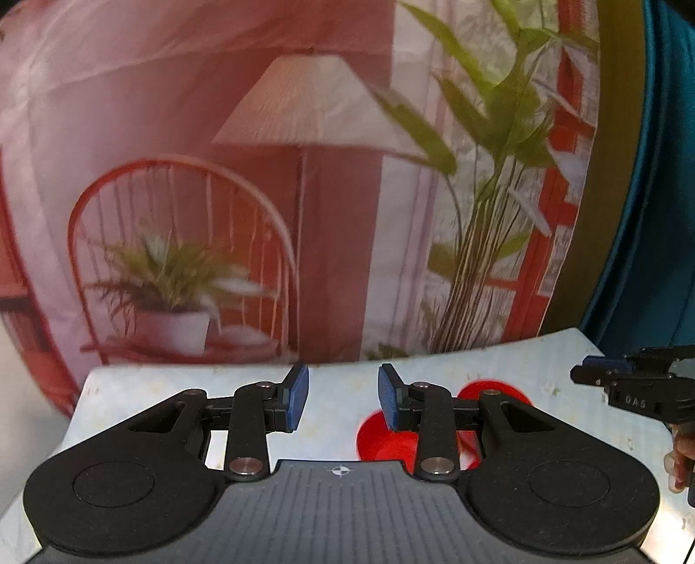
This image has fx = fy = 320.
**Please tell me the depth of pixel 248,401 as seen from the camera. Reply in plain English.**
It's roughly 3.5 inches from the lens.

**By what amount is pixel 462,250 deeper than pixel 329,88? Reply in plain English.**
5.8 inches behind.

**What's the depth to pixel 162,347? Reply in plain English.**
21.0 inches.

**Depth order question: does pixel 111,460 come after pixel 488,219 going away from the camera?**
No.

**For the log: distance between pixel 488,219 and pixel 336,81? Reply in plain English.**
About 12.3 inches.

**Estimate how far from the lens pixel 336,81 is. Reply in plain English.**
I'd say 14.0 inches.

